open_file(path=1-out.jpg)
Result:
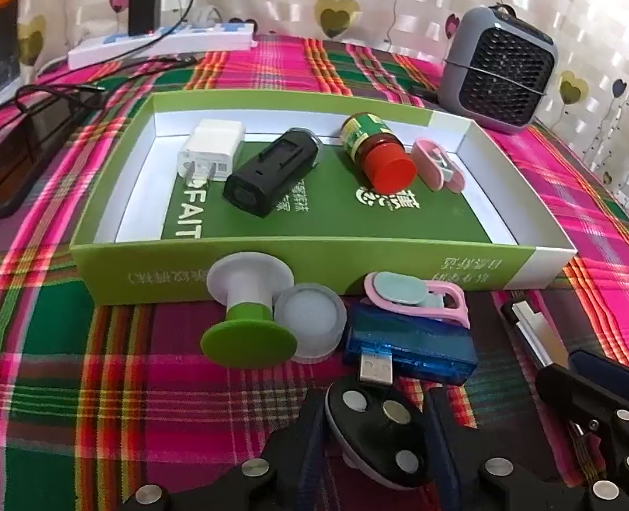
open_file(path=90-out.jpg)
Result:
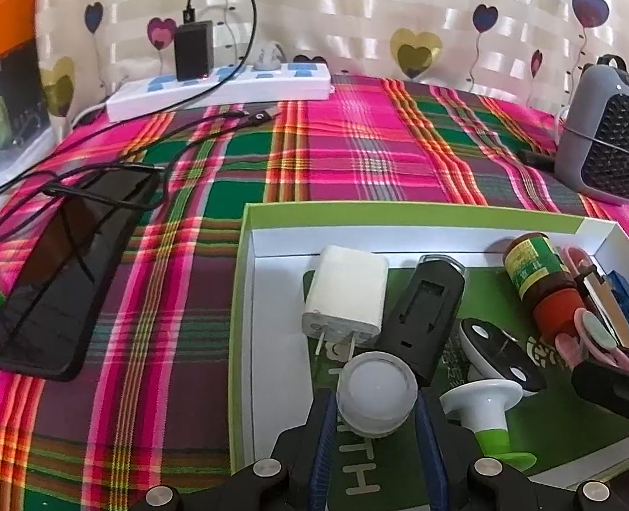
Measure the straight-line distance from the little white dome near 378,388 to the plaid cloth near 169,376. 9.0 centimetres
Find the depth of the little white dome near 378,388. 11.1 centimetres
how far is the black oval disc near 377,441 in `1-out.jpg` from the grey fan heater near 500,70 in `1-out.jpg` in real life 35.5 centimetres
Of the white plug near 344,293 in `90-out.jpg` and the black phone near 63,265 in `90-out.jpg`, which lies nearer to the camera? the white plug
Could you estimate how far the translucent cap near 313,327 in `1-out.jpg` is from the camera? 12.6 centimetres
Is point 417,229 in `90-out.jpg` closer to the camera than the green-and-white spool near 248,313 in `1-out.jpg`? no
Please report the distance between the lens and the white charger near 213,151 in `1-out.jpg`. 18.7 centimetres
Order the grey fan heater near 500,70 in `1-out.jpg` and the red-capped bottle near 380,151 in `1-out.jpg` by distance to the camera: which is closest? the red-capped bottle
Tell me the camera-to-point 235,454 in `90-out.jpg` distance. 8.9 centimetres
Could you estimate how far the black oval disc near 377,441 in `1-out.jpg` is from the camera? 9.7 centimetres
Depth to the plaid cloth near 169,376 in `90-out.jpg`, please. 14.1 centimetres
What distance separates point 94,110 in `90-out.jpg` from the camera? 36.7 centimetres
